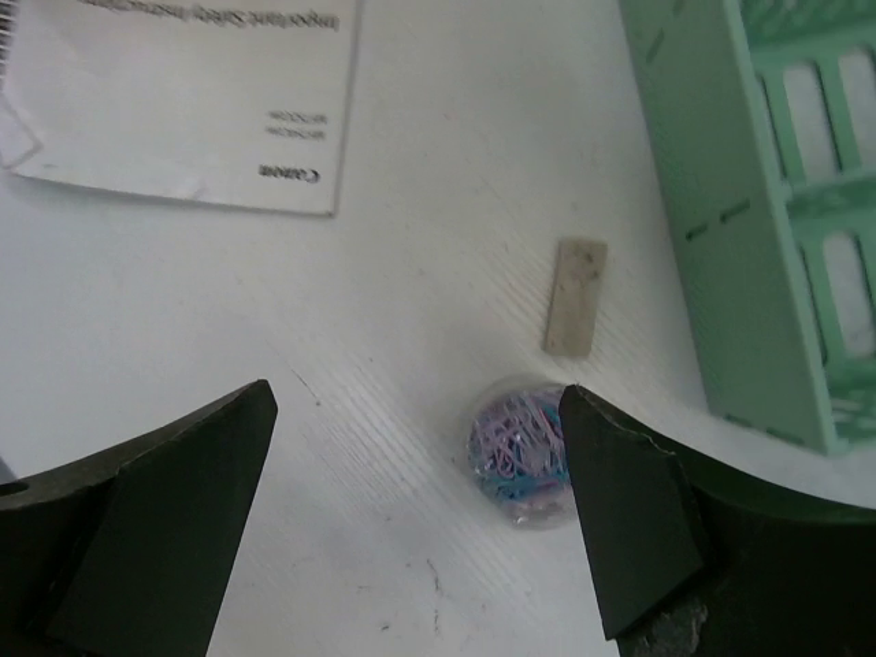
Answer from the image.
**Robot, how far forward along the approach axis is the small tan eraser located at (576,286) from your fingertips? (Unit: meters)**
0.089 m

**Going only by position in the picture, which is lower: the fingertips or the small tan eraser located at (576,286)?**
The fingertips

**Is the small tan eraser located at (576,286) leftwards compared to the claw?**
No

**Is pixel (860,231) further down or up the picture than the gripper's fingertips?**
Up

